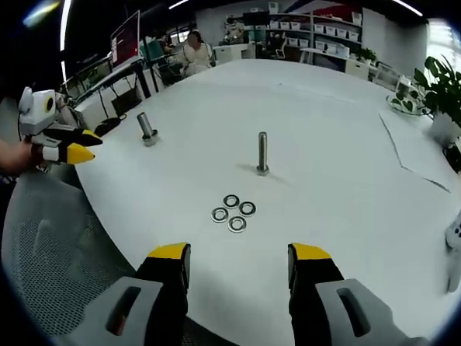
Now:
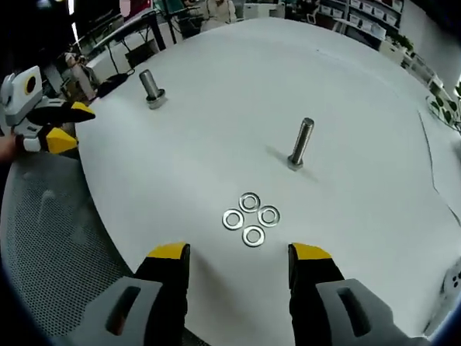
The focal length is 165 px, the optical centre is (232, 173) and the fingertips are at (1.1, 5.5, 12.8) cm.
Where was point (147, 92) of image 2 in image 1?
[143, 131]
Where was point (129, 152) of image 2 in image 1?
[131, 179]
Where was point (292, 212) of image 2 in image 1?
[265, 204]
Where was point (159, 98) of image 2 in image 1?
[153, 137]
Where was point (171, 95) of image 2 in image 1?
[162, 135]
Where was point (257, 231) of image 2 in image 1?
[239, 221]
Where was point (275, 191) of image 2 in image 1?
[249, 191]
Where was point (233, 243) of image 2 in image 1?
[221, 232]
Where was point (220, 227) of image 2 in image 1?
[210, 221]
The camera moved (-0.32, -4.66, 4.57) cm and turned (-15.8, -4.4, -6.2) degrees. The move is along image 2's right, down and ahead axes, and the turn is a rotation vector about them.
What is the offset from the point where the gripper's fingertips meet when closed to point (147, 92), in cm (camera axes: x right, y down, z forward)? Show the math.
Match in image 1: (143, 131)
Lens distortion: too large to triangulate
Depth: about 21.6 cm
Right of the camera: about -13.8 cm
Down from the camera: about -13.1 cm
From the fingertips = (right, down, depth) - fingertips = (-13.8, -13.1, 21.6) - (1.1, 5.5, 12.8) = (-14.9, -18.6, 8.8) cm
Between the fingers? no
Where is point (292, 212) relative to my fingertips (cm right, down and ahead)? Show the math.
Match in image 1: (265, 204)
Lens distortion: small
With the camera's turn undone = (265, 204) rotated by (15.8, 4.4, 6.2) degrees = (277, 162)
Parallax in y = 162 - 212 = -50 px
Pixels from centre = 162 - 173 = -11 px
Depth = (focal length * move down - pixels from centre * move ahead) / parallax = (165 * (-4.66) - (-11) * 4.57) / (-50) = (-768.9 - (-50.27)) / (-50) = -718.63 / (-50) = 14.4 cm
Right of the camera: about 5.6 cm
Down from the camera: about 3.7 cm
From the fingertips = (right, down, depth) - fingertips = (5.6, 3.7, 14.4) - (1.1, 5.5, 12.8) = (4.5, -1.8, 1.6) cm
Between the fingers? no
